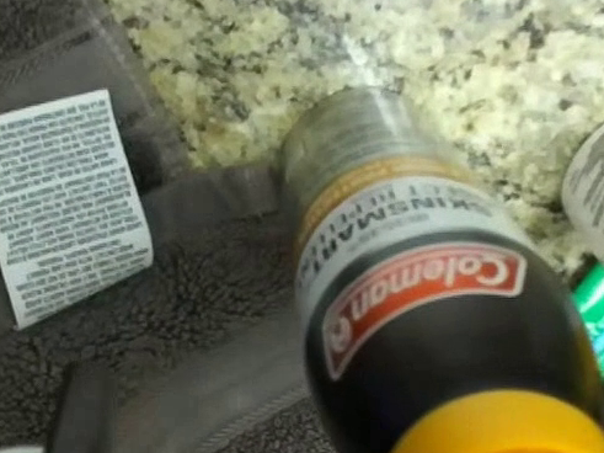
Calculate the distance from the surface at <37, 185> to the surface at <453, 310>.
6.0in
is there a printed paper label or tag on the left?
Yes, a white one.
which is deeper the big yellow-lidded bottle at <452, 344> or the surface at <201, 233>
the surface at <201, 233>
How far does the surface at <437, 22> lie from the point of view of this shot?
11.2in
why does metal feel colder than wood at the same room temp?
Metal conducts heat away from your skin faster than wood does.
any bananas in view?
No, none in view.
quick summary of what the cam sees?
A Coleman SkinSmart insect repellent bottle lies over dark fuzzy fabric and a speckled stone counter, with a white printed tag to the left and parts of other items at the right edge.
